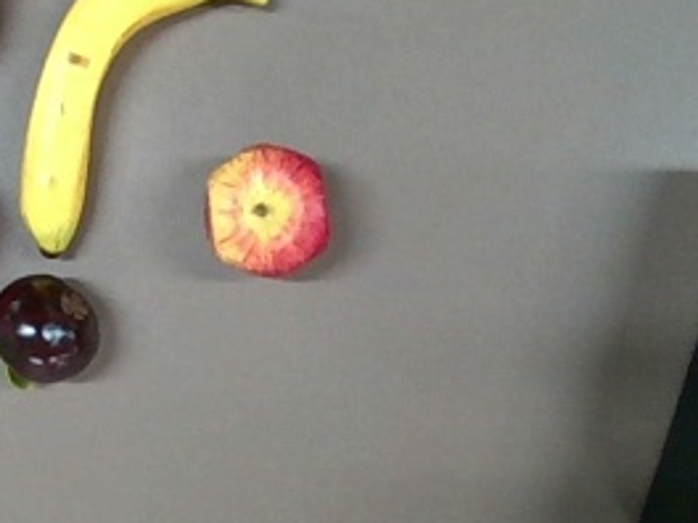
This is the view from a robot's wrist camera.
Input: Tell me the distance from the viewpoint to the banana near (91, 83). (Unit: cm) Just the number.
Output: 55.2
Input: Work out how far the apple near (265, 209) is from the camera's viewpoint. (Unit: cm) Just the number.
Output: 53.0
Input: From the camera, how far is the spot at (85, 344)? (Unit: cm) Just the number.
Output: 55.0
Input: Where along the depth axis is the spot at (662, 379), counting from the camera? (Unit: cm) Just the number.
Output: 60.8
